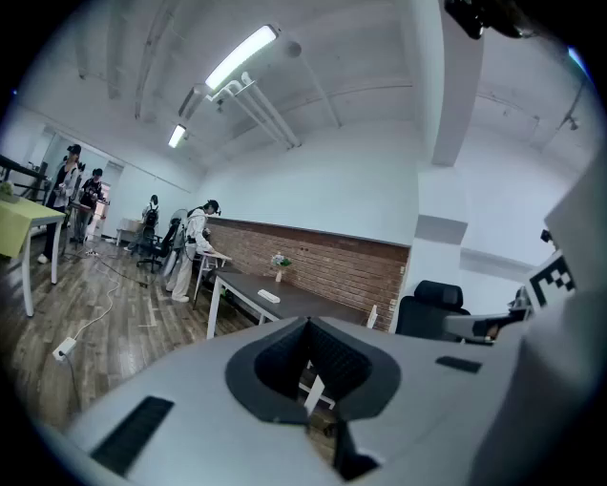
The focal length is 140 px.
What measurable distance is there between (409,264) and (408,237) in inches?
9.91

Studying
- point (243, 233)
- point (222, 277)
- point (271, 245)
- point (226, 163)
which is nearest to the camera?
point (222, 277)

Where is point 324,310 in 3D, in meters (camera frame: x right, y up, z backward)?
(0.157, -0.502, -0.999)

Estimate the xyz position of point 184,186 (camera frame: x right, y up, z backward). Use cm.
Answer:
(-375.5, 178.1, -365.4)

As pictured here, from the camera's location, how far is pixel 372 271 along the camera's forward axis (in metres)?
1.28

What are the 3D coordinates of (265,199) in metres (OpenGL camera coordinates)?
(-0.565, 0.659, -2.077)

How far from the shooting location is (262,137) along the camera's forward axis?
2.38 meters

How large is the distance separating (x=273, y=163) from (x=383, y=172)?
172.8cm

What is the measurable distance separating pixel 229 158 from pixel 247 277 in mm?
3554

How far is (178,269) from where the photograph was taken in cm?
169.7

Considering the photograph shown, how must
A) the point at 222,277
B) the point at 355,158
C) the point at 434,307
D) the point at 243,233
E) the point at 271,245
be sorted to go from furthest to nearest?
1. the point at 243,233
2. the point at 271,245
3. the point at 355,158
4. the point at 222,277
5. the point at 434,307

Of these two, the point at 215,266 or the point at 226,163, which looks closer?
the point at 215,266

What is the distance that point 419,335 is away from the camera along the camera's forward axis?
73.6cm

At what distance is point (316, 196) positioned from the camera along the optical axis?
162.9 cm

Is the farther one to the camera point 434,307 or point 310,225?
point 310,225

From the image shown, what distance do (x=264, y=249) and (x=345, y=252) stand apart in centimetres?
114.1

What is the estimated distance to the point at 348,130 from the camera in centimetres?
162.6

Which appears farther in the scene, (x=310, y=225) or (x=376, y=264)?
(x=310, y=225)

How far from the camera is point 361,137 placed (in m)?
1.51

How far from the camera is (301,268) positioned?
5.483 ft

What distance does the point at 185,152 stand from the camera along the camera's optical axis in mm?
3258

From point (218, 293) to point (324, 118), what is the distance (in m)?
2.59

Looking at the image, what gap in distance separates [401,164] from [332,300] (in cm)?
157.6
